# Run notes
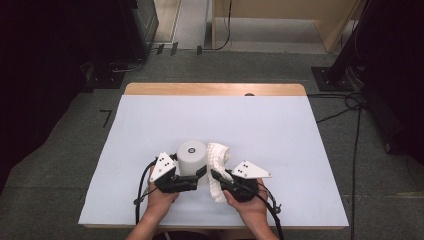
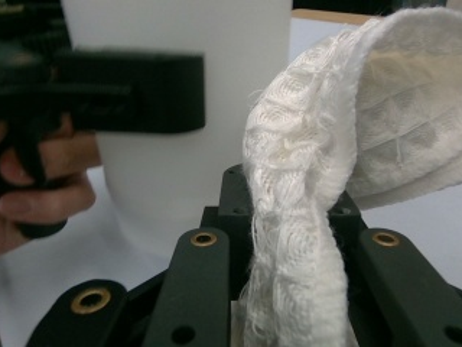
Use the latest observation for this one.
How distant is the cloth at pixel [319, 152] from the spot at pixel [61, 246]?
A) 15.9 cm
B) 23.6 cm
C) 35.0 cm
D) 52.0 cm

B)

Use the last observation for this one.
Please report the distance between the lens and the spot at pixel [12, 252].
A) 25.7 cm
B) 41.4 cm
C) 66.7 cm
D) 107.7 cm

A)

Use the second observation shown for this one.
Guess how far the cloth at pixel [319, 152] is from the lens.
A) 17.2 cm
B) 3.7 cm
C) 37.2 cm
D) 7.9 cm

D)

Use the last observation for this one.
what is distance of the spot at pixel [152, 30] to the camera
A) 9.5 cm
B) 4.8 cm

A)

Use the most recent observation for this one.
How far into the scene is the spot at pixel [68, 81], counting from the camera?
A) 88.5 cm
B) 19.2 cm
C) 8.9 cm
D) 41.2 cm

C)

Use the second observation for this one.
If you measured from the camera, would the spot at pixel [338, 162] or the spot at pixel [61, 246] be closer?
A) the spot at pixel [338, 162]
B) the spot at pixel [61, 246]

A)

